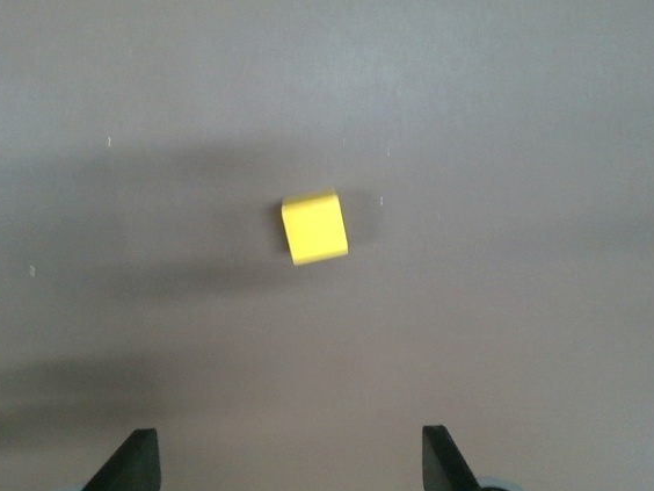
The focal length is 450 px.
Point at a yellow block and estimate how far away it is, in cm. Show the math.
Position in the image: (313, 219)
Opposite edges: (307, 194), (321, 258)
Apparent size = sqrt((321 - 307)**2 + (258 - 194)**2) = 66 px
Actual size ~ 6.1 cm
Distance from the camera = focal length * actual size / apparent size = 450 * 6.1 / 66 = 41.6 cm
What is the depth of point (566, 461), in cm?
53.1
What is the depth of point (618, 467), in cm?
53.7
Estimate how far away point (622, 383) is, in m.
0.50
